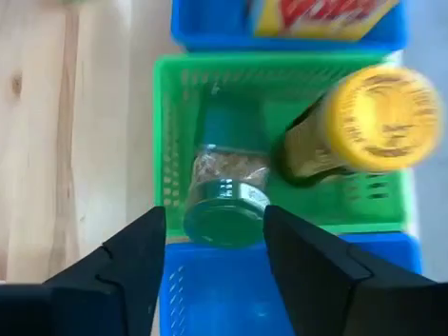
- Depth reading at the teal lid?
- ~0.149 meters
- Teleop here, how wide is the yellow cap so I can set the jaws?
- ~0.050 meters
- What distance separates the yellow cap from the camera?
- ~0.135 meters
